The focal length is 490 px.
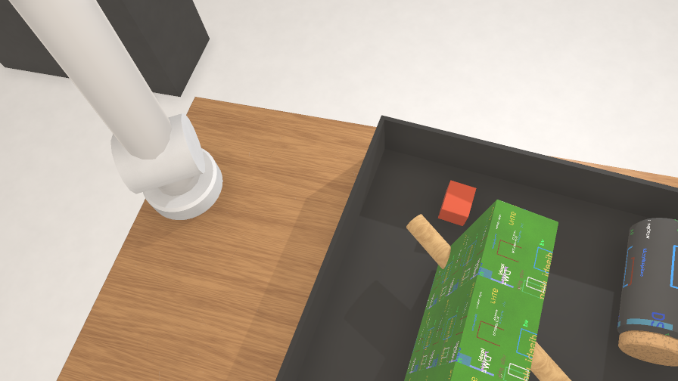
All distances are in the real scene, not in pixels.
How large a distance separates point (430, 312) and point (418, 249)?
0.106 metres

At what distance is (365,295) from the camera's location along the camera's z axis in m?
0.614

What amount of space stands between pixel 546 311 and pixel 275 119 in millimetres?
465

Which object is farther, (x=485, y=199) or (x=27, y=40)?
(x=27, y=40)

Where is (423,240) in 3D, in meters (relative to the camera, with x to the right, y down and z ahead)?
(0.100, 0.060, 0.579)

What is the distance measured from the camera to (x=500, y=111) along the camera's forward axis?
4.907 ft

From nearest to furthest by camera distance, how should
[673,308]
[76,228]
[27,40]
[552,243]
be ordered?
[552,243], [673,308], [76,228], [27,40]

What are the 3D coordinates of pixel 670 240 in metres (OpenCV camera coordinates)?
(0.367, 0.056, 0.540)

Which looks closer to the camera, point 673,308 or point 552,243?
point 552,243

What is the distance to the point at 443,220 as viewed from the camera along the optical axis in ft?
2.137

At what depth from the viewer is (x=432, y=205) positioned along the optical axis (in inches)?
26.10

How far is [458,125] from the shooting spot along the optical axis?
148.6 centimetres

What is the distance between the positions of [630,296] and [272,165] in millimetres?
482

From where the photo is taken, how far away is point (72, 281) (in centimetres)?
136.6

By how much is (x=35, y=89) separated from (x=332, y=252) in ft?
5.306

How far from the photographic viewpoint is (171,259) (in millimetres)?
665

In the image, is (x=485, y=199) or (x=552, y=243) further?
(x=485, y=199)

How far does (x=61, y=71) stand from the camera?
169.2cm

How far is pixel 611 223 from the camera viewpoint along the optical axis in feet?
2.061

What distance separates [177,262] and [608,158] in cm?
124.1

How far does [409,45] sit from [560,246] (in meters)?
1.174

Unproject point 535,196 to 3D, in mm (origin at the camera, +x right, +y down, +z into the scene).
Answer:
(264, 8, 655)

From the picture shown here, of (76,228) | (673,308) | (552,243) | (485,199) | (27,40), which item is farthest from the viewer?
(27,40)
